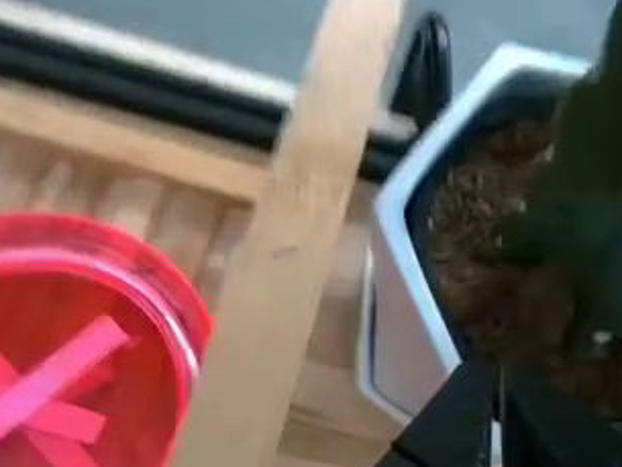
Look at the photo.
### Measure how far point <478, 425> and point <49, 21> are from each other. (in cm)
36.1

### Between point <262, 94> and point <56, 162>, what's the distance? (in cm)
10.5

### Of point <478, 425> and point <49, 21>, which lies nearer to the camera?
point <478, 425>

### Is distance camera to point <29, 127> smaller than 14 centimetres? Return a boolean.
False

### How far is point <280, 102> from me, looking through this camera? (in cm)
36.1

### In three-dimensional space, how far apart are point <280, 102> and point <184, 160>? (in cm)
6.1

